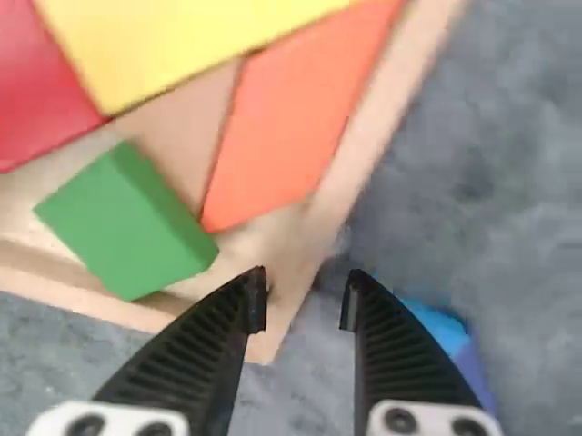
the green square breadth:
3.2 cm.
